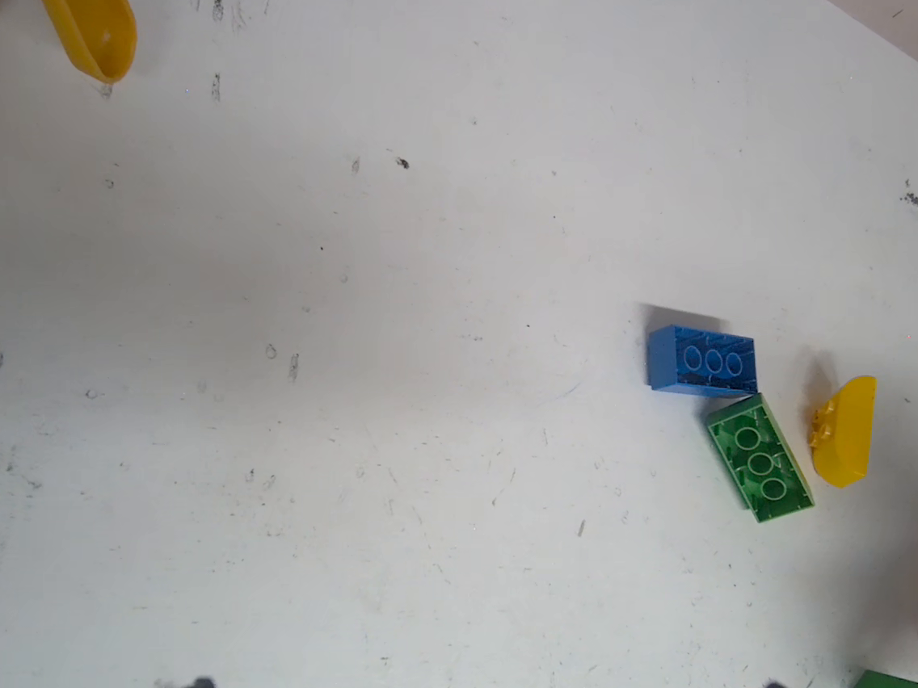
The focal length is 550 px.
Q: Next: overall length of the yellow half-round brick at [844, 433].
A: about 6.1 centimetres
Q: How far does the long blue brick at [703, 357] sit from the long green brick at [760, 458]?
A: about 6.7 centimetres
